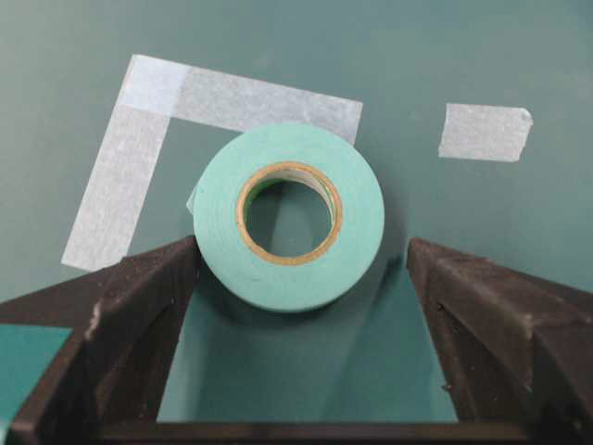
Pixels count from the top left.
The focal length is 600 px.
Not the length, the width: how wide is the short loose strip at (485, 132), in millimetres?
18 millimetres
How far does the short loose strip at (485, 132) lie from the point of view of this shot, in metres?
0.186 metres
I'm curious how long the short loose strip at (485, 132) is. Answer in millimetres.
26 millimetres
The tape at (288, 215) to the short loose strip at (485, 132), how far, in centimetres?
6.7 centimetres
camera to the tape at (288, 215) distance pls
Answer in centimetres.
18.0 centimetres
